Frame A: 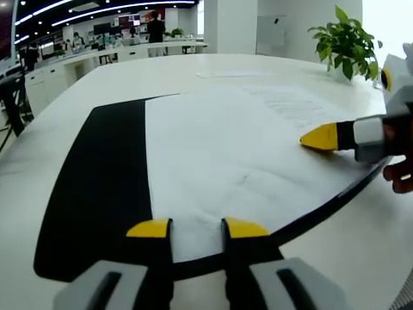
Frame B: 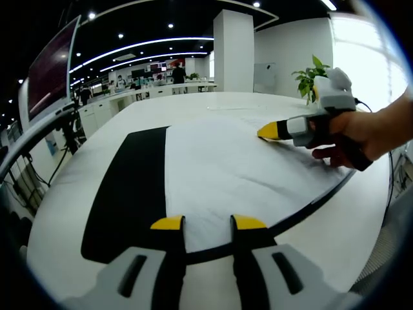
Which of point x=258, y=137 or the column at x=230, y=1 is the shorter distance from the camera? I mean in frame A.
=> point x=258, y=137
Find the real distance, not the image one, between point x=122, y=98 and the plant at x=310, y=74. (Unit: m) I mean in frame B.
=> 3.173
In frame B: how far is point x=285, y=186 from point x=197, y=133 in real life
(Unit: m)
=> 0.203
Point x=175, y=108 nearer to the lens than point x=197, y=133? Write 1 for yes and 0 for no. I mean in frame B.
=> 0
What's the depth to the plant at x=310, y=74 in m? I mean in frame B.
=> 0.574
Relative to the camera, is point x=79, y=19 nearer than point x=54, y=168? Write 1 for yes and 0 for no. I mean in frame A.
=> 0
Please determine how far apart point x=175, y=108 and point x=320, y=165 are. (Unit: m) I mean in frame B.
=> 0.533
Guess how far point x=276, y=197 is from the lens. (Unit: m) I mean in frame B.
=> 0.132
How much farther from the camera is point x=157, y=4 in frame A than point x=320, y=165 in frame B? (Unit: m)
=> 4.556
